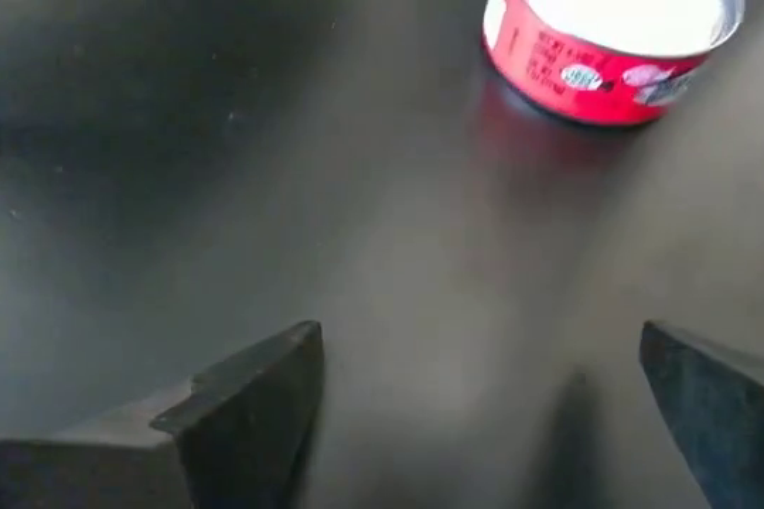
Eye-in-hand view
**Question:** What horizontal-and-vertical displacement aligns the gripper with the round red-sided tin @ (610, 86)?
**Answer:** The offset is 4.5 cm right and 5.7 cm up.

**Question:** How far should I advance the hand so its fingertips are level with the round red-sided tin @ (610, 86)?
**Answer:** Around 6.5 cm to go.

